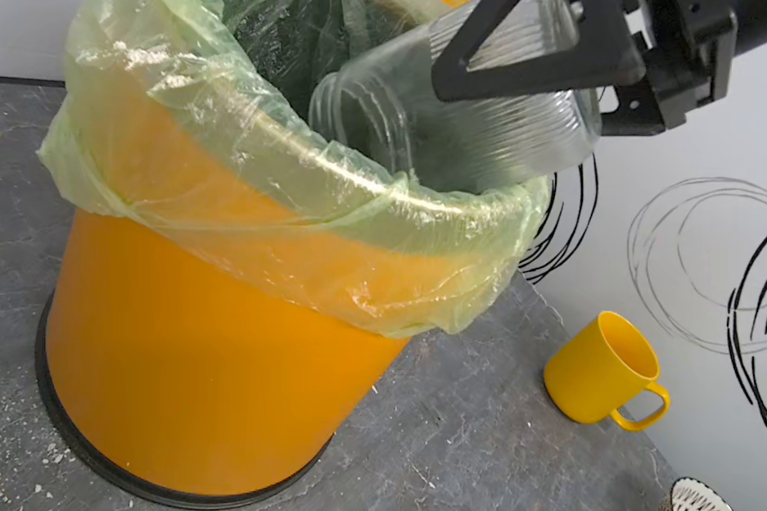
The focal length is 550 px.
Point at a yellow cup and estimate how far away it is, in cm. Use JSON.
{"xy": [601, 368], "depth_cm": 56.5}
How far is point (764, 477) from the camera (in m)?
0.638
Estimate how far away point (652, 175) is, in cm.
69.0
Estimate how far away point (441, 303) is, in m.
0.250
